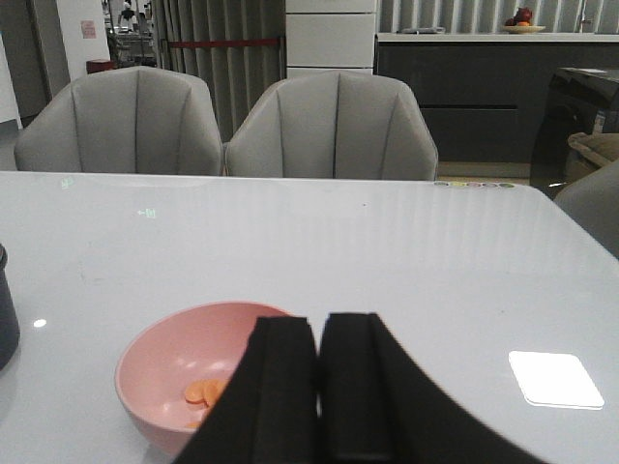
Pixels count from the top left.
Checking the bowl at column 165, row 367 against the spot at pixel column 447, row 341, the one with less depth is the bowl at column 165, row 367.
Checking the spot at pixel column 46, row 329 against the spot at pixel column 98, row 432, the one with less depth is the spot at pixel column 98, row 432.
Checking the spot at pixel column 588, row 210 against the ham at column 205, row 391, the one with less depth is the ham at column 205, row 391.
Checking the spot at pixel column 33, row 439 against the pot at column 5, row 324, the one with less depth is the spot at pixel column 33, row 439.
